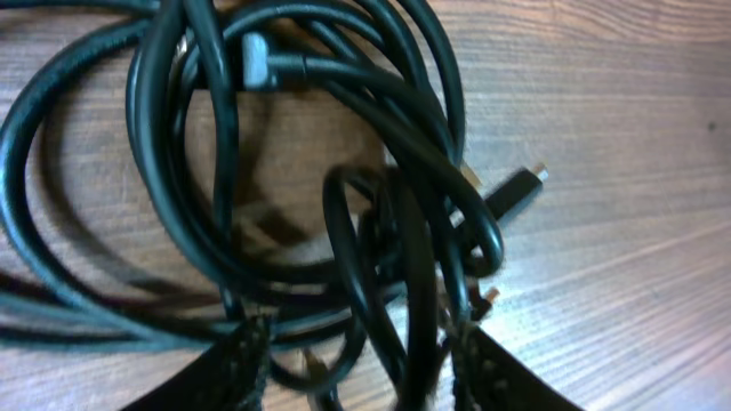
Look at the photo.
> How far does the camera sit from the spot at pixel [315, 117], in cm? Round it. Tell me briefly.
In this image, the depth of the spot at pixel [315, 117] is roughly 12 cm.
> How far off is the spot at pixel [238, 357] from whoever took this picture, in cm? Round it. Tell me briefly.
The spot at pixel [238, 357] sits 7 cm from the camera.
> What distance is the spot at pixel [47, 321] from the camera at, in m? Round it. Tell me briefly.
In camera coordinates, the spot at pixel [47, 321] has a depth of 0.10 m.
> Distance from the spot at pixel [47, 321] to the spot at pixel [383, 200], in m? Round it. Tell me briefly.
Going straight from the spot at pixel [383, 200] to the spot at pixel [47, 321] covers 0.10 m.
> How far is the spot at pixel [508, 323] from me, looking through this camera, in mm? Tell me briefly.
Relative to the camera, the spot at pixel [508, 323] sits at a depth of 188 mm.
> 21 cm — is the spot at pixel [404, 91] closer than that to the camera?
yes
